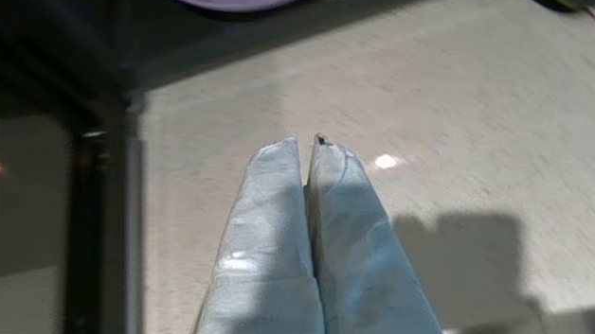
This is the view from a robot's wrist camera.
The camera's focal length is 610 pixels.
[request] the spot at (555, 213) or the spot at (140, 93) nearer to camera
[reply] spot at (555, 213)
[request] Camera-to-spot at (465, 53) range? (Unit: metres) Digits only.
[reply] 0.473
[request] Tell me the distance between the camera and the spot at (295, 79). (Unit: metres) Digits only.
[reply] 0.504
[request] Can you tell how far the spot at (566, 224) is from the camera? (Unit: metres) Digits only.
[reply] 0.411
[request] the depth at the spot at (486, 40)? (Unit: metres) Digits only.
[reply] 0.472
[request] What's the distance between the spot at (486, 40) and the spot at (555, 213)? (Unit: metres) Digits only.
[reply] 0.140
[request] Tell me the distance between the camera and the spot at (487, 162). (Unit: metres) Digits only.
[reply] 0.440
